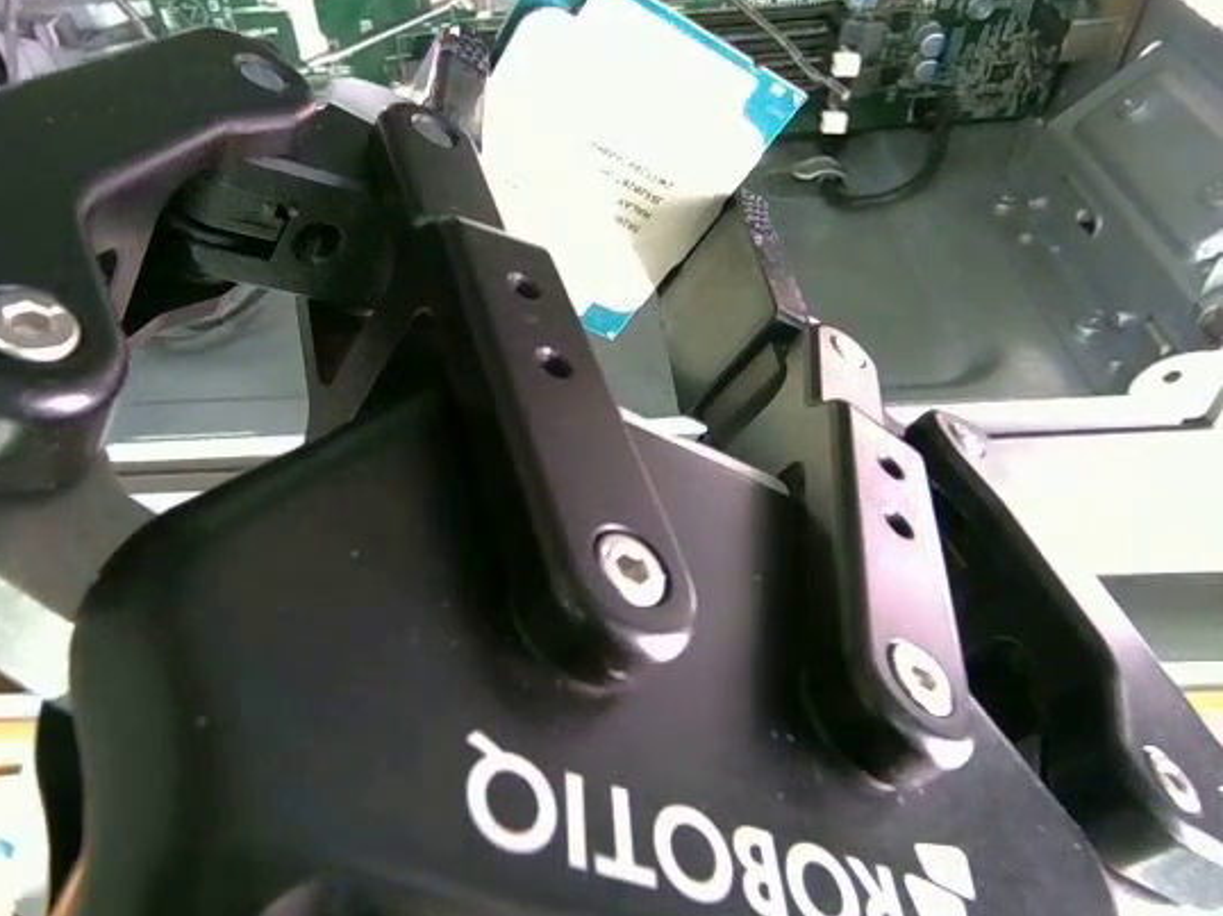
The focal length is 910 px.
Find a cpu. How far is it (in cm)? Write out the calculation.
Position in the image: (644, 128)
Edge pixels: (493, 80), (708, 218)
Apparent span = √((708 - 493)² + (218 - 80)²) = 255 px
True span ≈ 3.9 cm
Distance = focal length · true span / apparent span = 910 · 3.9 / 255 = 13.9 cm
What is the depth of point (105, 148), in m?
0.076
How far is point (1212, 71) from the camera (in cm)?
23.3
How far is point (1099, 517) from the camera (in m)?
0.241
